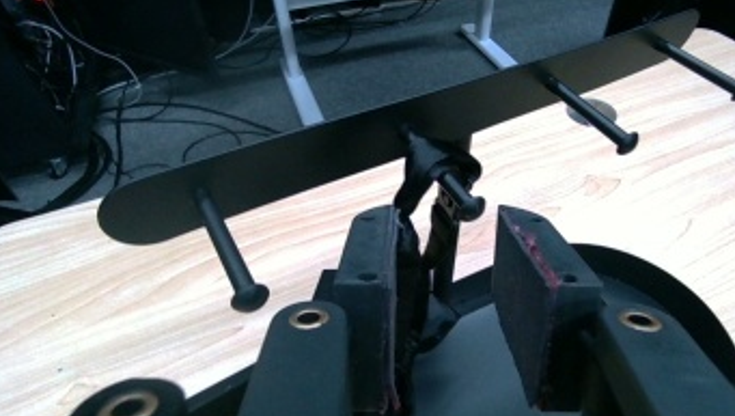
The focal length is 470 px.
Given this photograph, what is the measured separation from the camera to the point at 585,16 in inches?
75.11

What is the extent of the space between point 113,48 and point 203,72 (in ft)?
1.28

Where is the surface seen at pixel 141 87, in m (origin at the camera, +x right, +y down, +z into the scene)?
(-0.780, -0.417, 1.686)

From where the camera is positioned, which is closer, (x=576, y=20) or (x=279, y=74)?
(x=279, y=74)

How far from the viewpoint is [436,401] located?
0.893 ft

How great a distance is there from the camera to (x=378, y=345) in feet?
0.25

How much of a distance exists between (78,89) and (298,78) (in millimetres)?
658

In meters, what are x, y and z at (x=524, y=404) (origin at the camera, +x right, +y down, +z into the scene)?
(0.093, 0.116, 0.266)

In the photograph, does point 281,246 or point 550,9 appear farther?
point 550,9

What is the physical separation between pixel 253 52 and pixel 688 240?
1.73 meters

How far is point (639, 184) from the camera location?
0.38 m

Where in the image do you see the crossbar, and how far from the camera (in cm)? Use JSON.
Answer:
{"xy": [300, 160], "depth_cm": 14.3}

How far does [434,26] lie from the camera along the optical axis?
73.99 inches

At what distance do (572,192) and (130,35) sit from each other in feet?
5.08

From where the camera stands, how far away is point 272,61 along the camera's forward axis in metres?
1.76

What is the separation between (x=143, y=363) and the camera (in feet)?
1.01

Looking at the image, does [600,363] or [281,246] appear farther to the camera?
[281,246]

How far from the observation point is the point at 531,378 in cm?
7.9
